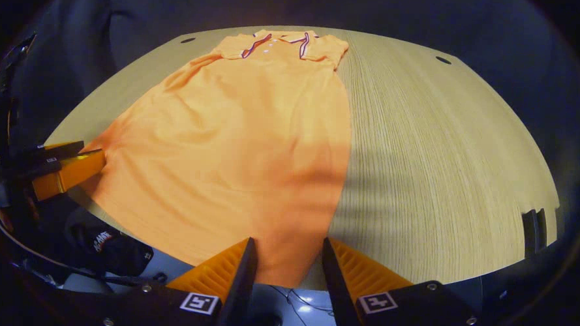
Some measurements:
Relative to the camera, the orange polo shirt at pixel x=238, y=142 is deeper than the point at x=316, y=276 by 7.1 centimetres.
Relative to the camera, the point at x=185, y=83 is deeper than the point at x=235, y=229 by 13.7 centimetres.
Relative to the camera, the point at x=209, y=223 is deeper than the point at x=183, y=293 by 8.3 centimetres.
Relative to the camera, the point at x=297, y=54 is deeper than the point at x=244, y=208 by 20.0 centimetres.
